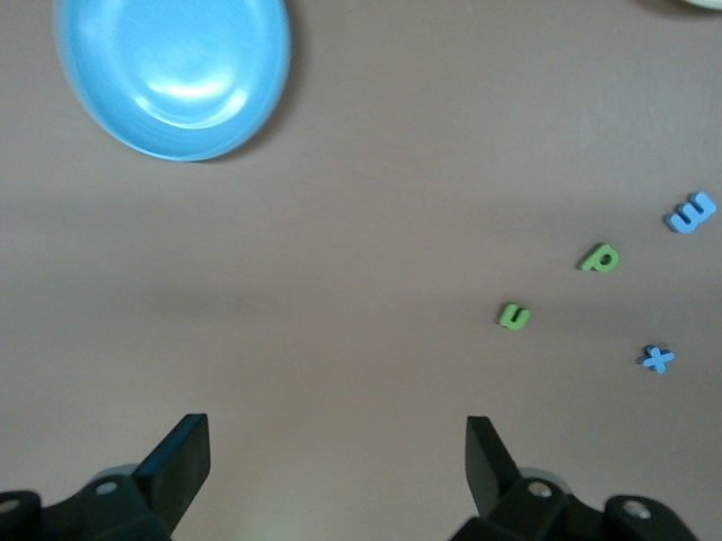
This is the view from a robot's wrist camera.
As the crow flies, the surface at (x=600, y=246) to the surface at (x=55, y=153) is 53.3 centimeters.
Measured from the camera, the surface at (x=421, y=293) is 43.7 centimeters away.
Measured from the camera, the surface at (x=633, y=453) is 47.0 centimeters away.
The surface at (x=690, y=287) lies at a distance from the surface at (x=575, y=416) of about 17.1 centimeters.
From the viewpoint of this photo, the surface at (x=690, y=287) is 42.2 centimeters away.
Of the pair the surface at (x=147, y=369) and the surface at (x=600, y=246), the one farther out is the surface at (x=147, y=369).
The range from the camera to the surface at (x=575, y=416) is 46.2 centimeters.
